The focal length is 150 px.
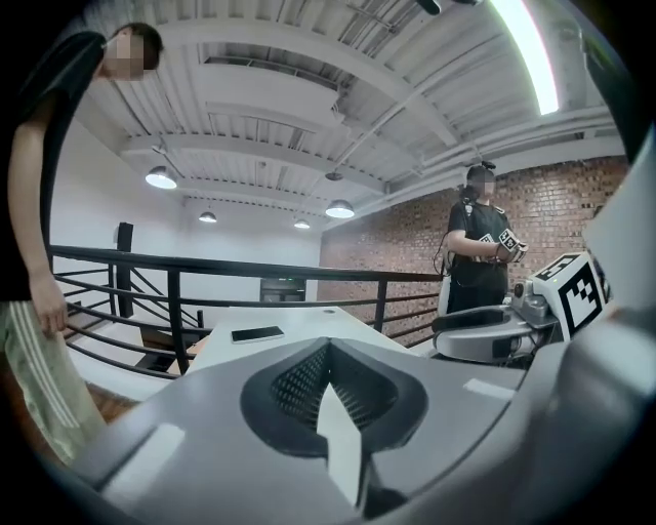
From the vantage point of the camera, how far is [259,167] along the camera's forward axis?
2987mm

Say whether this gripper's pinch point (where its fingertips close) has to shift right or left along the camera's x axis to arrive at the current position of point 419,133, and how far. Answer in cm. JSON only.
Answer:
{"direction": "right", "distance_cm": 131.7}

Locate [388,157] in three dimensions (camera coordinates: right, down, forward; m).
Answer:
(0.988, -1.692, 2.138)

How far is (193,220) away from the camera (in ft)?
14.680

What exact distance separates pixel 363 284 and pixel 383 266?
0.923 meters

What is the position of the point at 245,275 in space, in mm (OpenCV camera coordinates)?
(-461, 77, 804)

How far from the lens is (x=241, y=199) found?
16.250 ft

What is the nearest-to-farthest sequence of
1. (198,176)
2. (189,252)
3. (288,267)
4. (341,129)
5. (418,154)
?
(288,267), (341,129), (418,154), (198,176), (189,252)

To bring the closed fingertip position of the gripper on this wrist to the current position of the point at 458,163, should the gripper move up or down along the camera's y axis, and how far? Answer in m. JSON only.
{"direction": "up", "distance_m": 1.568}

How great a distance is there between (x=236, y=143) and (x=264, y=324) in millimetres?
2976

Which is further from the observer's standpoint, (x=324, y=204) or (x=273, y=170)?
(x=324, y=204)

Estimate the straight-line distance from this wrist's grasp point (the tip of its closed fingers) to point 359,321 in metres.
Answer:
0.626

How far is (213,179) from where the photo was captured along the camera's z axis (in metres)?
3.433

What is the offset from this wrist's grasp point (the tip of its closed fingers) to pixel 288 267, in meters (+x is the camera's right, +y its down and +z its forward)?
(-0.237, -0.021, 0.771)

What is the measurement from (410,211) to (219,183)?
15.823ft

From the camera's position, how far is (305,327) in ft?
1.883

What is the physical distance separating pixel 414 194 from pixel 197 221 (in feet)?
21.899

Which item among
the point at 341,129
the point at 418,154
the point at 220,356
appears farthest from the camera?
the point at 418,154

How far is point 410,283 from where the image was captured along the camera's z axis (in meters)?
2.636

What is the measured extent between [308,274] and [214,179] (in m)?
4.587

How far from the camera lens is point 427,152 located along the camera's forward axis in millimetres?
1988

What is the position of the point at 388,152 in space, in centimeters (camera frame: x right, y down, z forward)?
(93.9, -168.8, 200.6)

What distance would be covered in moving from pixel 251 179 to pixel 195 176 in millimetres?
1663

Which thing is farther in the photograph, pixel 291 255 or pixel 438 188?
pixel 291 255

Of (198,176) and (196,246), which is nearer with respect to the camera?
(198,176)

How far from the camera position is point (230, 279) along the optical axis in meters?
4.872

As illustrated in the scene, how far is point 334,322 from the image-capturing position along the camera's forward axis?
2.140 feet
